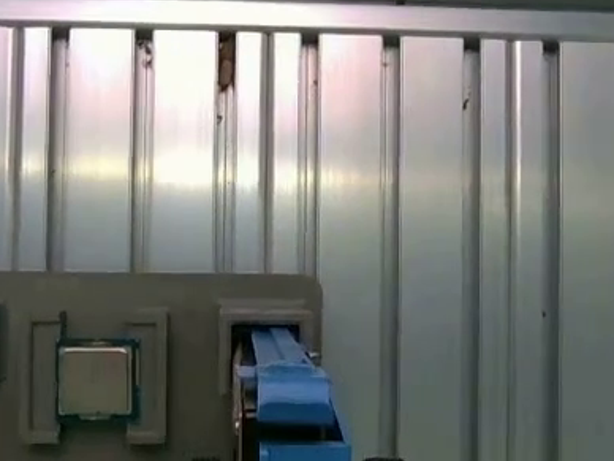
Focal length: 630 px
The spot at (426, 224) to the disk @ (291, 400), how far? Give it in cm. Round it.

19 centimeters.

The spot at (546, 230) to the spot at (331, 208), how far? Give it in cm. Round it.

11 centimeters.

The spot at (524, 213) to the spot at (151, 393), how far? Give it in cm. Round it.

20 centimeters.

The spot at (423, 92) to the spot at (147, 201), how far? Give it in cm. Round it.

14 centimeters.

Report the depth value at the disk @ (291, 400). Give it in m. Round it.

0.14 meters.

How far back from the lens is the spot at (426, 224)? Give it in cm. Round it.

31 centimeters.

